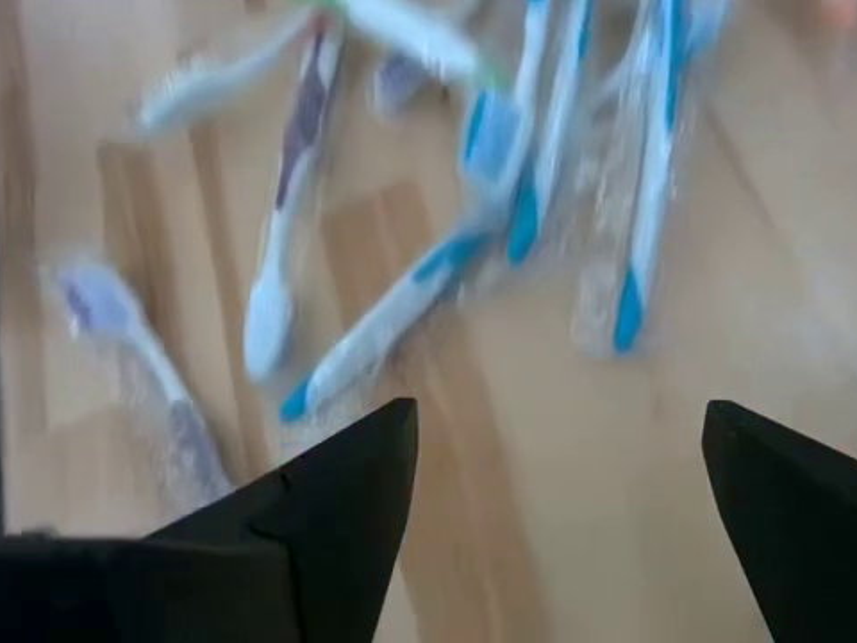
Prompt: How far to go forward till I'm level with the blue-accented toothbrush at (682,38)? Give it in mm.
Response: 89

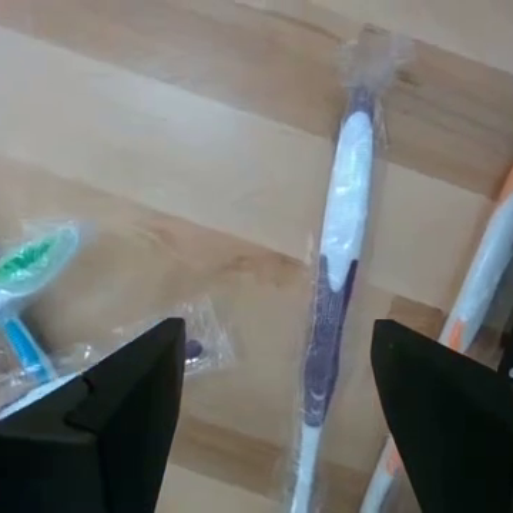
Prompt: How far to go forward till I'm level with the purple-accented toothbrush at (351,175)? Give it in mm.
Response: 64

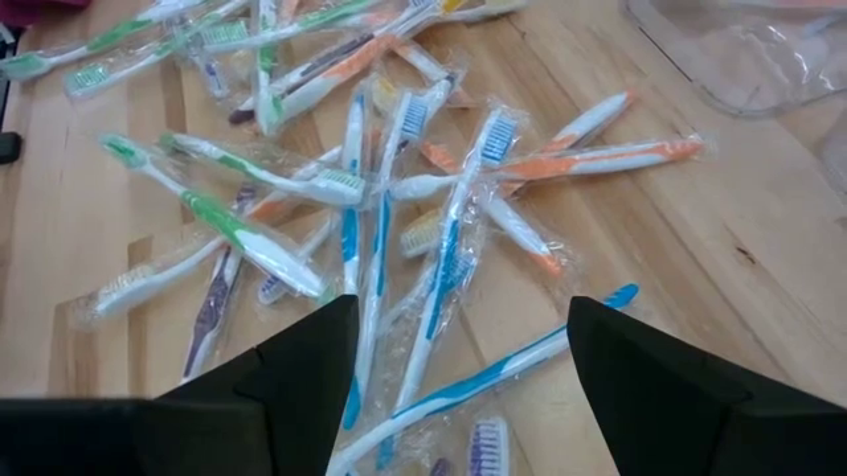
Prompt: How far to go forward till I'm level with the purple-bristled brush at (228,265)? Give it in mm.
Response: 125

